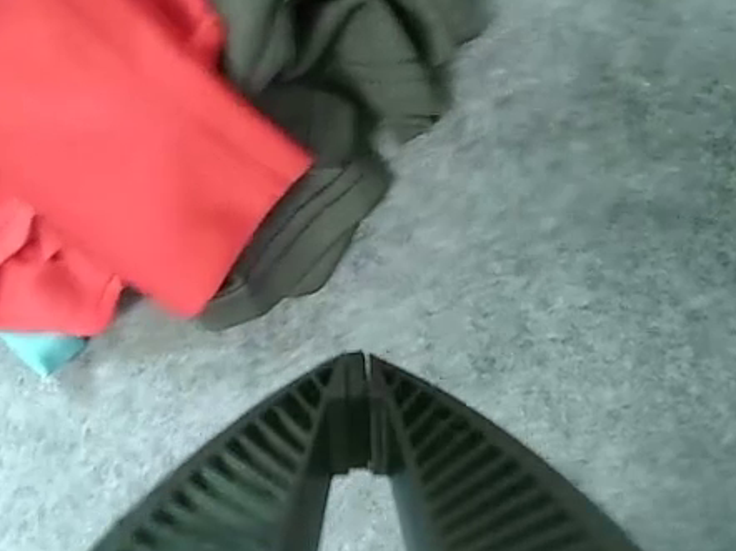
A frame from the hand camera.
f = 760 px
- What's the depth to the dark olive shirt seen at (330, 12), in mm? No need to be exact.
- 202mm
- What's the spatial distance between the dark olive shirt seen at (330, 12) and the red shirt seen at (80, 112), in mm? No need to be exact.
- 70mm
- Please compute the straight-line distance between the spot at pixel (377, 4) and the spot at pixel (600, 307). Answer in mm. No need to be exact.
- 118mm
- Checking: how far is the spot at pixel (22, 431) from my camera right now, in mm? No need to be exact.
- 263mm
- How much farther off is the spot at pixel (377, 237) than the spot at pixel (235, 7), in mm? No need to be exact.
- 54mm
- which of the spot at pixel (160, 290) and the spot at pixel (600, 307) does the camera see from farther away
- the spot at pixel (600, 307)
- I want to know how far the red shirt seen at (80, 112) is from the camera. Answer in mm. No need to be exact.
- 179mm
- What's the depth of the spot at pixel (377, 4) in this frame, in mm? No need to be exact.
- 201mm
